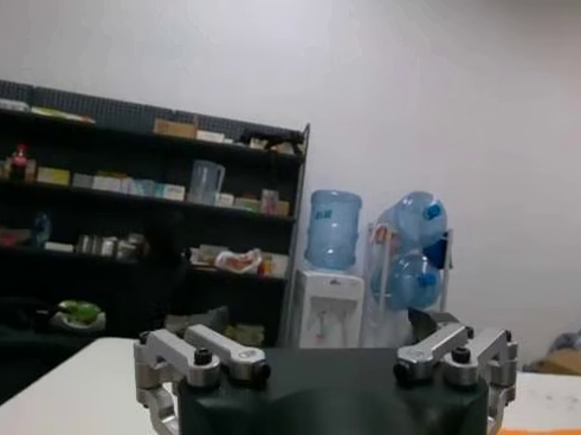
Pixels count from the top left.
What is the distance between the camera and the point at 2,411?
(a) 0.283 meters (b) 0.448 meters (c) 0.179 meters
b
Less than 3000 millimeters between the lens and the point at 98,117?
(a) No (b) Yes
b
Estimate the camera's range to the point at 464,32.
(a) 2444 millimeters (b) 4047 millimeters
a
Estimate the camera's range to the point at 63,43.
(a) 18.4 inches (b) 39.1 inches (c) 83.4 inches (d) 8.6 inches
c
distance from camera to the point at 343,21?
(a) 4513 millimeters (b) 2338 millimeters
b
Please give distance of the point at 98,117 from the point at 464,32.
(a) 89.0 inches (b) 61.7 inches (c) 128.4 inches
a
